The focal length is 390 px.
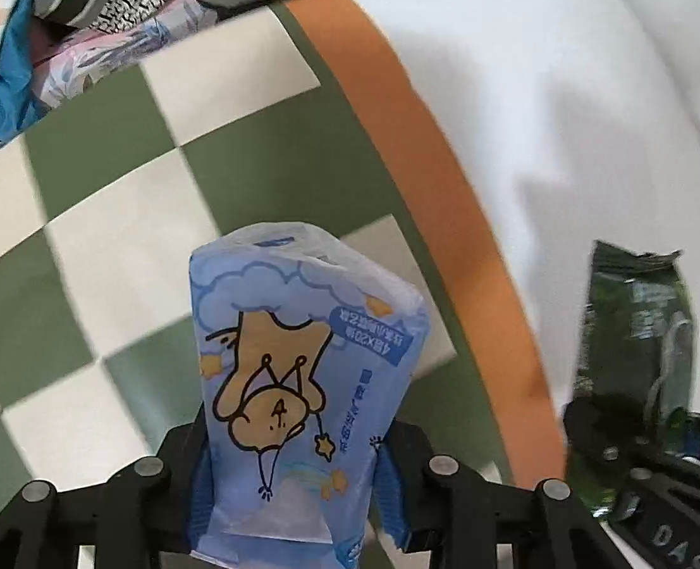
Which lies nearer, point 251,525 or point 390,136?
point 251,525

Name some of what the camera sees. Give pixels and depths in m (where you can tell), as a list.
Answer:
- light blue tissue pack [298,366]: 0.083 m
- orange band [417,143]
- green-and-white checkered cloth [67,240]: 0.148 m
- green pack [636,329]

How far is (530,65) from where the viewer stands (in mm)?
208

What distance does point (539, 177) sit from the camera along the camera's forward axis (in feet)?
0.665

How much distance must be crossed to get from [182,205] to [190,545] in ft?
0.470

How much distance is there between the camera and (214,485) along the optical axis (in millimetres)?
80

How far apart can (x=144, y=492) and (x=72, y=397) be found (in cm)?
12.8

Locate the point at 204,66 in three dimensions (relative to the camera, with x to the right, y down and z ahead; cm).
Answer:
(-7.0, -11.2, 16.5)

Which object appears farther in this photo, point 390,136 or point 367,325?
point 390,136

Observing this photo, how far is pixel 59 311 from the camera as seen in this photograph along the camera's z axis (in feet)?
0.480

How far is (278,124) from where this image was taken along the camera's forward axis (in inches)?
6.76

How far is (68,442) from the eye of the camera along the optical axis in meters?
0.144

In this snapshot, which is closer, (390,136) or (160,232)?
(160,232)

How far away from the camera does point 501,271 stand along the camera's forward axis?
7.64 inches

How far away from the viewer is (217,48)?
16.6 centimetres

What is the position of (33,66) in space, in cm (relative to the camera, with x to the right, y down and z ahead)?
(-52.3, -38.7, 41.8)

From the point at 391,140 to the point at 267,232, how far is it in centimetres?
11.5

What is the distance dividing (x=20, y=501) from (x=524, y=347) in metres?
0.219
